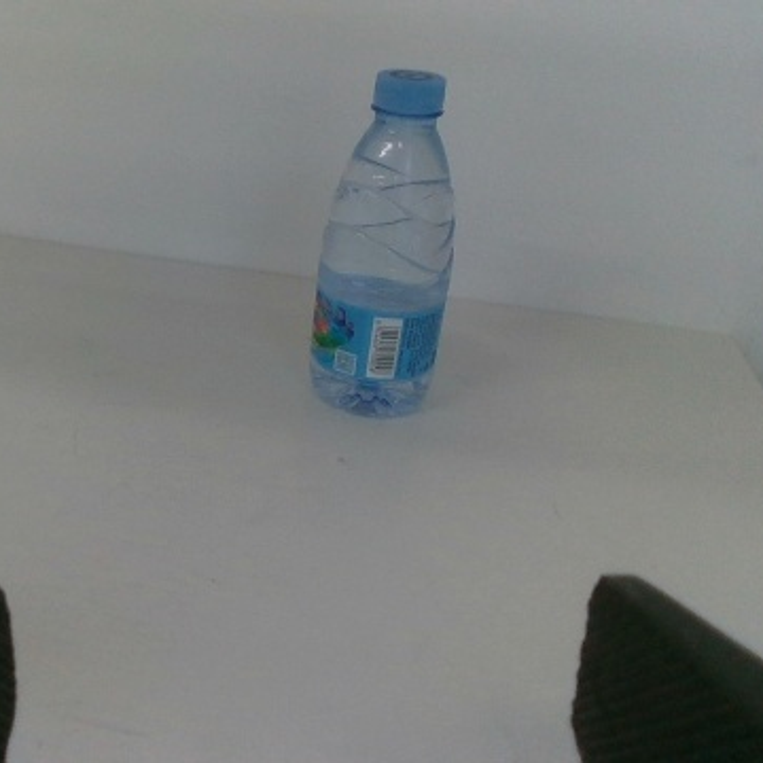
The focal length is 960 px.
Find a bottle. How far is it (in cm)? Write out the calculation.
Location: (386, 257)
Edge pixels: (360, 414), (417, 73)
Size in the image = sqrt((417 - 360)**2 + (414 - 73)**2) = 346 px
Actual size ~ 16.8 cm
Depth = focal length * actual size / size in the image = 960 * 16.8 / 346 = 46.6 cm
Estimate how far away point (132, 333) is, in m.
0.56
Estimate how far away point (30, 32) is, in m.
0.61
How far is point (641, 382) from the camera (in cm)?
56.3
